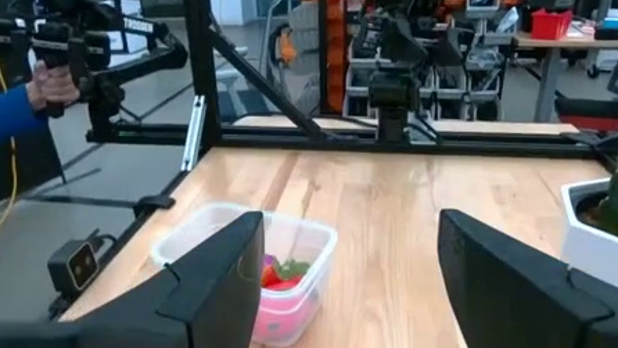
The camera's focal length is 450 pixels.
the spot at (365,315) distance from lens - 18.6 inches
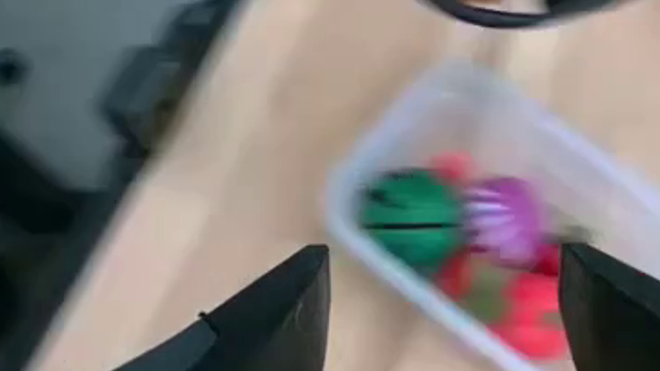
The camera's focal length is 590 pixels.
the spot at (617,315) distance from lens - 3.1 inches
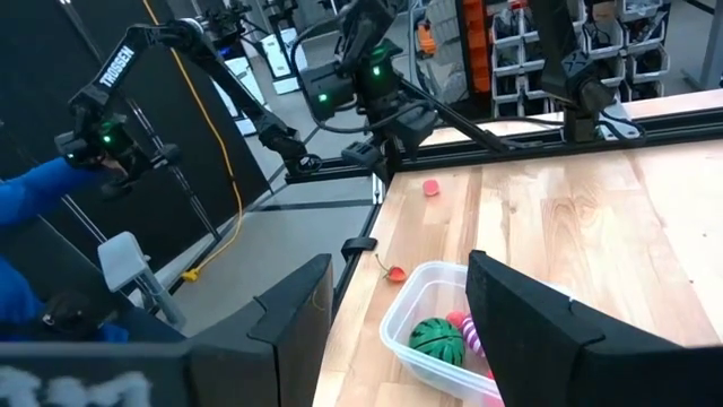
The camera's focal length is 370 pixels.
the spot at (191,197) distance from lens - 91.0 inches
